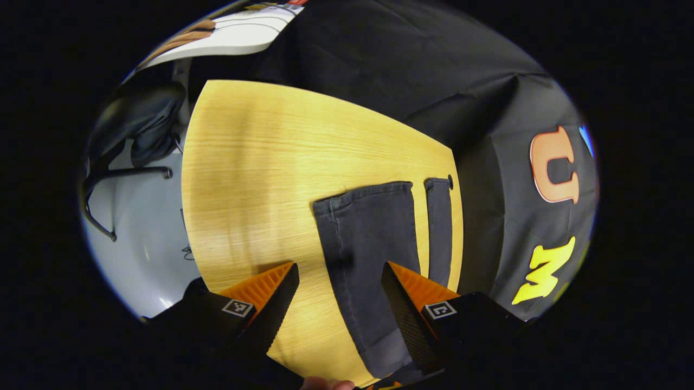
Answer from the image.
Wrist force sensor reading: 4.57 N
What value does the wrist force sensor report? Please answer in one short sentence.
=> The wrist force sensor reports 4.57 N.
I'm checking: pixel (x=342, y=93) further than 0.9 m from the camera? Return a boolean.
=> false
closer one? pixel (x=473, y=206) / pixel (x=336, y=157)
=> pixel (x=336, y=157)
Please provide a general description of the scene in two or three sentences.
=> A wide-angle view shows a light wooden tabletop with dark fabric, resembling a garment, lying on it. Two gripper fingers with orange inner faces extend from the bottom of the view. Black material surrounds the far and right sides, bearing colourful letters on the right, while part of a dark chair stands on a grey floor to the left.
please estimate depth for pixel (x=283, y=163)
(in m)
=> ~0.15 m
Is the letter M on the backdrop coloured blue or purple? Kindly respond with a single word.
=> Yellow
Which sits in front relative to the camera, the point @ (x=363, y=195) or pixel (x=263, y=160)?
=> pixel (x=263, y=160)
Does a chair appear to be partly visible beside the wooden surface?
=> Yes, on the left.
